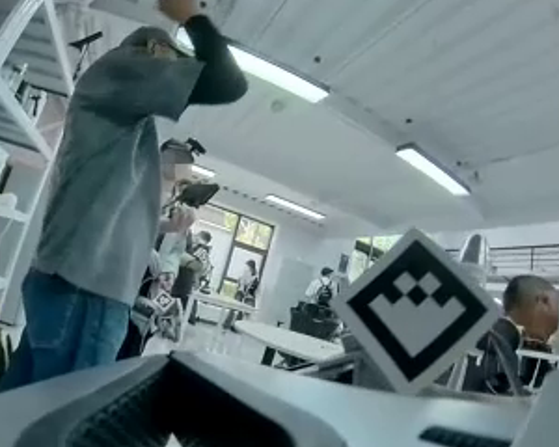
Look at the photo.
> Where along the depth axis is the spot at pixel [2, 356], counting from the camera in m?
0.84
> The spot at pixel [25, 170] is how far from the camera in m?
1.82
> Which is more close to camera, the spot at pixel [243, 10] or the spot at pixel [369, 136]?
spot at pixel [243, 10]
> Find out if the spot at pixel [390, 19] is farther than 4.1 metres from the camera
No
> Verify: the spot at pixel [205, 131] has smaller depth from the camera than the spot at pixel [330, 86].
No
